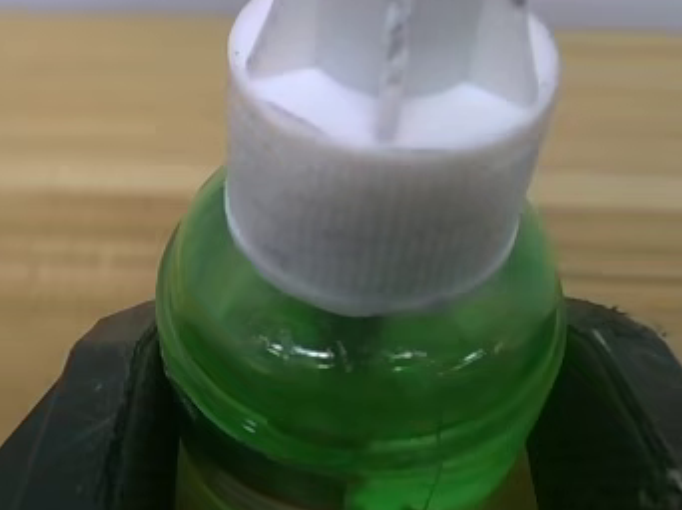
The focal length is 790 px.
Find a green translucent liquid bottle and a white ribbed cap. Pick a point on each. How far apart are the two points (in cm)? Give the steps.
Green translucent liquid bottle: at (347, 435), depth ≈ 6.7 cm
White ribbed cap: at (369, 116), depth ≈ 5.4 cm
Difference in the image plane ≈ 2.5 cm
Depth difference = 6.7 - 5.4 = 1.3 cm
Total distance = √(difference in the image plane² + depth difference²) = √(2.5² + 1.3²) = 2.8 cm
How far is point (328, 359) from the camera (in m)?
0.064
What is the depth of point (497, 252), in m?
0.062
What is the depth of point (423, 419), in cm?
6.7
